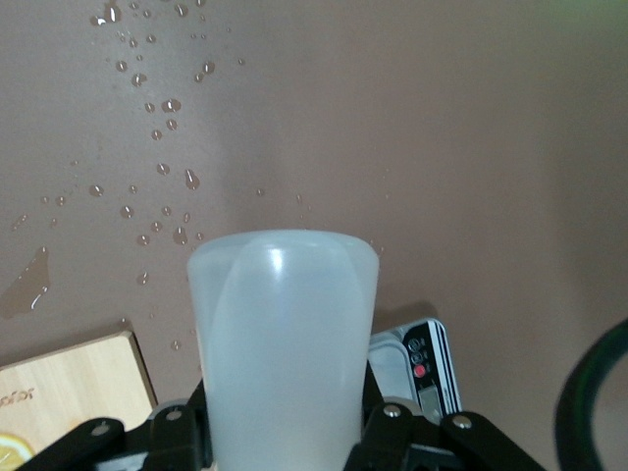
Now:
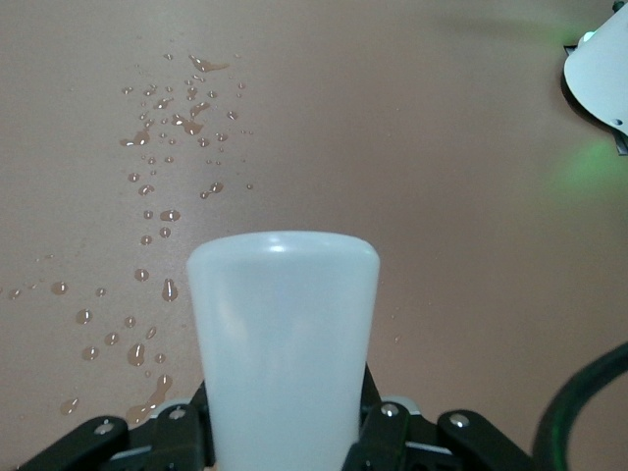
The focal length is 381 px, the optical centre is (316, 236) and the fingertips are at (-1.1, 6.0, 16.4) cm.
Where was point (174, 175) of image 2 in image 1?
[161, 57]
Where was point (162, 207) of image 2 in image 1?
[160, 97]
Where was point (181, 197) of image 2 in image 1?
[175, 84]
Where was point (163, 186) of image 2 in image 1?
[154, 73]
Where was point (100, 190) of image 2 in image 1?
[93, 86]
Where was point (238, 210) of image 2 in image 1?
[237, 91]
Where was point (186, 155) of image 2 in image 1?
[168, 31]
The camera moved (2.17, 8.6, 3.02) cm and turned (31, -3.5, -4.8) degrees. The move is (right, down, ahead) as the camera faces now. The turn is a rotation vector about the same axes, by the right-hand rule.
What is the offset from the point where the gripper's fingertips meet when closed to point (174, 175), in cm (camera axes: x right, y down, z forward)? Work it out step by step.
Match in image 1: (161, 57)
Lens distortion: small
Without the rotation = (161, 57) rotated by (-31, 3.5, 4.8) degrees = (207, 266)
Shift in y = 266 - 175 = 91 px
Pixels from centre = 266 - 236 = 30 px
Depth = (focal length × move down - pixels from centre × move ahead) / shift = (381 × 8.6 - 30 × 3.02) / 91 = (3276.6 - 90.6) / 91 = 3186 / 91 = 35.0 cm
Right of the camera = (x - centre x) × depth / focal length = (174 - 316) × 35.0 / 381 = -13.0 cm
Down from the camera = (y - centre y) × depth / focal length = (175 - 236) × 35.0 / 381 = -5.6 cm
Offset = (right, down, depth) - fingertips = (-13.0, -5.6, 35.0) - (-1.1, 6.0, 16.4) = (-11.9, -11.6, 18.6) cm
Between the fingers? no
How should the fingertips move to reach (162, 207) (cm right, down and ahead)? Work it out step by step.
Match in image 1: (160, 97)
Lens distortion: small
Without the rotation = (160, 97) rotated by (-31, 3.5, 4.8) degrees = (197, 299)
Shift in y = 299 - 207 = 92 px
Pixels from centre = 299 - 236 = 63 px
Depth = (focal length × move down - pixels from centre × move ahead) / shift = (381 × 8.6 - 63 × 3.02) / 92 = (3276.6 - 190.26) / 92 = 3086.34 / 92 = 33.5 cm
Right of the camera = (x - centre x) × depth / focal length = (162 - 316) × 33.5 / 381 = -13.5 cm
Down from the camera = (y - centre y) × depth / focal length = (207 - 236) × 33.5 / 381 = -2.5 cm
Offset = (right, down, depth) - fingertips = (-13.5, -2.5, 33.5) - (-1.1, 6.0, 16.4) = (-12.4, -8.5, 17.1) cm
Between the fingers? no
